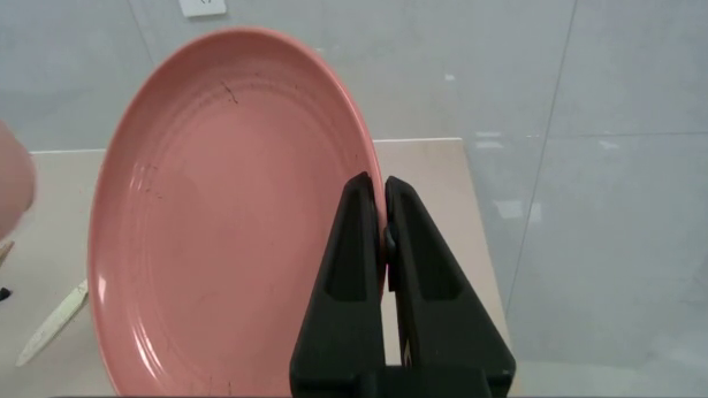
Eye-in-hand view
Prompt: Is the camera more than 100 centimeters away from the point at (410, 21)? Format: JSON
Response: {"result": false}

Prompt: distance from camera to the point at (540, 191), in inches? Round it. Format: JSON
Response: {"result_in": 32}

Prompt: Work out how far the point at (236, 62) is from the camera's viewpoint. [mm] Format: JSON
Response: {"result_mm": 163}

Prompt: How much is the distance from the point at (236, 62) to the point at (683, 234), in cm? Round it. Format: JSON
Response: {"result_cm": 107}

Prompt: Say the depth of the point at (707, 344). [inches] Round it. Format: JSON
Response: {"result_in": 43}

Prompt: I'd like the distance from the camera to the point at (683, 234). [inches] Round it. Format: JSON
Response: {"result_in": 33}

